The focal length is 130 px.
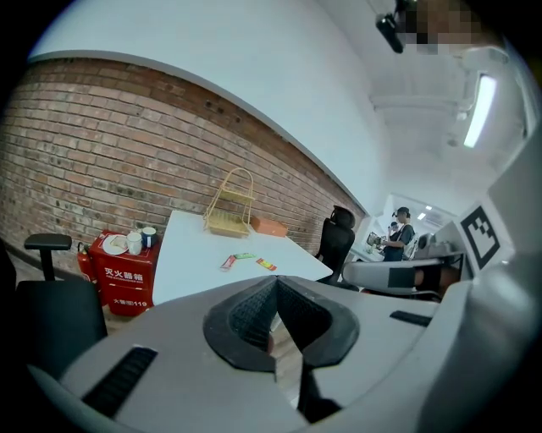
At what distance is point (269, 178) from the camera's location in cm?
92.5

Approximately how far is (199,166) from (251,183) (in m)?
0.347

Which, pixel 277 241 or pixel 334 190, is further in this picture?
pixel 334 190

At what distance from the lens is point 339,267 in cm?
105.0

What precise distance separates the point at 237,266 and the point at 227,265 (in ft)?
0.122

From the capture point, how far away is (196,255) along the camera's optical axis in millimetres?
382

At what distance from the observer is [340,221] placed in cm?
111.5

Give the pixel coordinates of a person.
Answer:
(399, 237)

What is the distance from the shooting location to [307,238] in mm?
1492

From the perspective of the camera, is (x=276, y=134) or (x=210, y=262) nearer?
(x=210, y=262)

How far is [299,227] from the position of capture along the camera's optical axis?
1316 millimetres

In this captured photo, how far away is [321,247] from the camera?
137.3cm

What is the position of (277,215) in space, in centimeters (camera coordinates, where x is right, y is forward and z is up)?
(3.0, 108.9, -0.3)

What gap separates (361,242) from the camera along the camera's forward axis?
8.427 ft

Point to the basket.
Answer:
[228,205]

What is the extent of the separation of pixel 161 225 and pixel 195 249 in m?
0.427

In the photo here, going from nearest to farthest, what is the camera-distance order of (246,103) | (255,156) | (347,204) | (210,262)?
(210,262), (246,103), (255,156), (347,204)

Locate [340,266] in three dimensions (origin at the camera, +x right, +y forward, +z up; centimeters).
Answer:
(60.4, 104.5, -47.6)

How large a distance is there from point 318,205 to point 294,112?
0.959 metres
